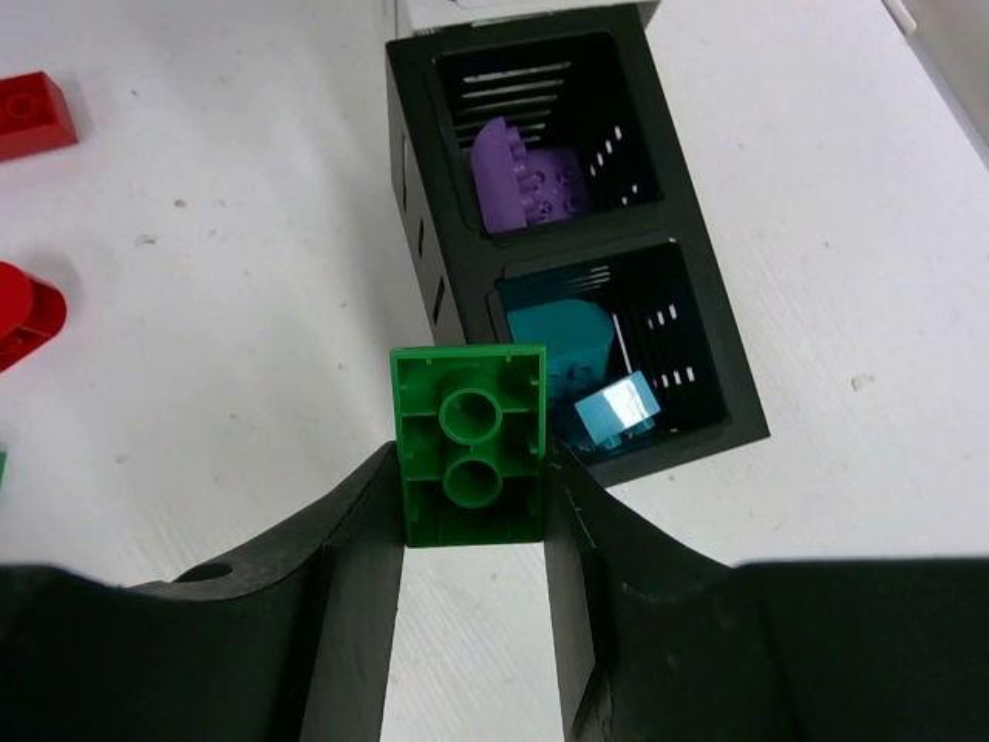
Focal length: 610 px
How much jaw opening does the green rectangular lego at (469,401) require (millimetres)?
32 millimetres

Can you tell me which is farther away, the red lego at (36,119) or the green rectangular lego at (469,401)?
the red lego

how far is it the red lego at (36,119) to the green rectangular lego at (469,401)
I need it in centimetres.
32.7 centimetres

